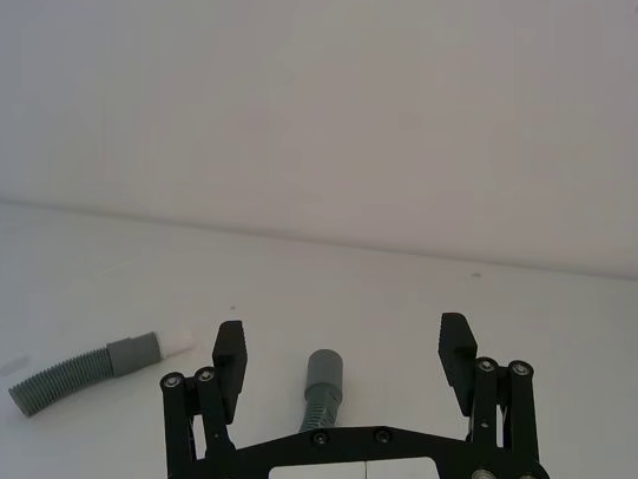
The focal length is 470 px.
Which lies at a shorter distance from the camera: pixel x=577, y=18 or pixel x=285, y=54?

pixel x=577, y=18

how far away is pixel x=138, y=168 from the camera in this shot
(in centimetres)

61.5

From where the camera stands, is pixel x=68, y=284 or pixel x=45, y=447 closer?

pixel x=45, y=447

Tell me how far into the scene pixel x=334, y=281 sits, measured from the camera. (in centimetres)

50.9

How far is pixel x=392, y=199 from me, looking through this camera in centimetres?

56.4

Find the distance between pixel x=45, y=447 and pixel x=68, y=284. (in centimetres)

21.7

